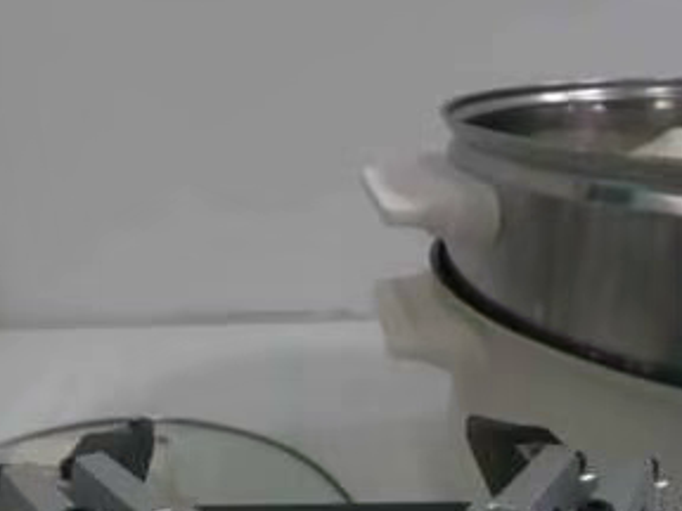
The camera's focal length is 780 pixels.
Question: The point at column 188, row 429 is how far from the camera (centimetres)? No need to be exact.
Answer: 51 centimetres

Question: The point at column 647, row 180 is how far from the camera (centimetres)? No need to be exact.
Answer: 25 centimetres

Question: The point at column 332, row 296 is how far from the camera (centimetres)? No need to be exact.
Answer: 70 centimetres

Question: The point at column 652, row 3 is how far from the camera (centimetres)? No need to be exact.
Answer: 64 centimetres

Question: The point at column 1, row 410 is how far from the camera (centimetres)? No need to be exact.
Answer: 53 centimetres

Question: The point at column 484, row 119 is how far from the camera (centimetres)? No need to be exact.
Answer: 41 centimetres

